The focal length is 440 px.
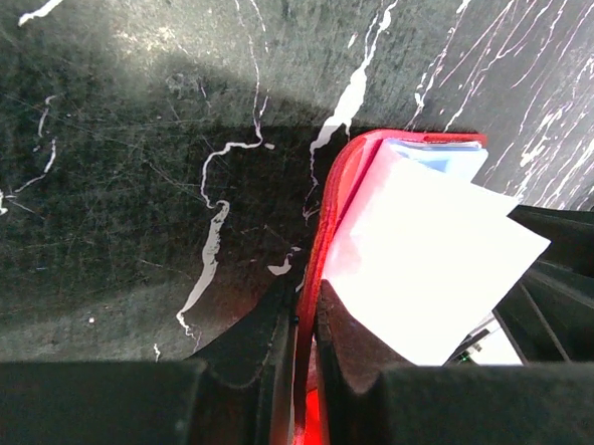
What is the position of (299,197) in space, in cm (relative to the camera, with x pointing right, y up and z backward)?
(0.1, 0.9, -15.1)

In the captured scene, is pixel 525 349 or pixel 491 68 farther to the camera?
pixel 525 349

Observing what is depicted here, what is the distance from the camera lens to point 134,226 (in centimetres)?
11.5

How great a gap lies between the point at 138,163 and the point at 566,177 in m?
0.378

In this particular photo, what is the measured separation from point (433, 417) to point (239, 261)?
0.127 meters

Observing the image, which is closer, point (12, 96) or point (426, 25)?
point (12, 96)

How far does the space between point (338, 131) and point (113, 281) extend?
8.2 centimetres

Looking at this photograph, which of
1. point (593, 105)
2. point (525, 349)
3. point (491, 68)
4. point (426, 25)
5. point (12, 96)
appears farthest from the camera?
point (593, 105)

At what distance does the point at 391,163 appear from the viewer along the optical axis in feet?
0.475

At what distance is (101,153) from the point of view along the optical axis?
96 mm

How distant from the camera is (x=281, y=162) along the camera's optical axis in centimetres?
13.4

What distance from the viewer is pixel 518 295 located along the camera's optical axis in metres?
0.211

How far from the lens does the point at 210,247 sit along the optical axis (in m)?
0.139

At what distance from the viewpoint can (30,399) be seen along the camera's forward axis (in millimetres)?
32

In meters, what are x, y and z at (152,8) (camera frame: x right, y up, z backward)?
(-0.027, 0.041, -0.083)

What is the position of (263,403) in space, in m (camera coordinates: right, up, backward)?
(-0.005, -0.027, -0.064)

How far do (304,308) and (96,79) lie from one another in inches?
2.93

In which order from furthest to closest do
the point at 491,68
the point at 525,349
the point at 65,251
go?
1. the point at 525,349
2. the point at 491,68
3. the point at 65,251

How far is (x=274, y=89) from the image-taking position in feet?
0.374

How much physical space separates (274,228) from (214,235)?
25mm

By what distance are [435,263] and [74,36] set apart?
12.0 cm

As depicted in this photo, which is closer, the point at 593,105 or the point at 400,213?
the point at 400,213

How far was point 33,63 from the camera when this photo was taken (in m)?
0.078
